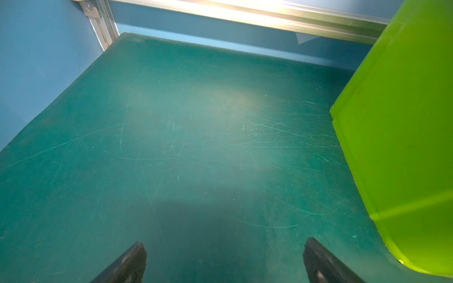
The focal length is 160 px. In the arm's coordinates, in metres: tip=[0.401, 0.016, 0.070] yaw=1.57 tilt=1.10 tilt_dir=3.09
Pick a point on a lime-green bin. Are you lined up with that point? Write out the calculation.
Lime-green bin: pixel (392, 109)
Where the gripper would land if lowered vertically: (216, 252)
Error right in the image ≈ 0.168 m
Error up in the image ≈ 0.107 m
Image right, in the arm's axes = (cos(yaw), sin(yaw)) = (cos(1.57), sin(1.57)) = (0.001, 1.000)
Image up, in the arm's axes = (-sin(yaw), cos(yaw)) = (-1.000, 0.001)
Move = error right · image right + error up · image up = 0.168 · (0.001, 1.000) + 0.107 · (-1.000, 0.001) = (-0.107, 0.168) m
New position = tip + move = (0.401, 0.016) + (-0.107, 0.168) = (0.294, 0.184) m
Length of the move = √((-0.107)² + 0.168²) = 0.199 m
Lined up (within 0.02 m)? 0.199 ≥ 0.02, so no
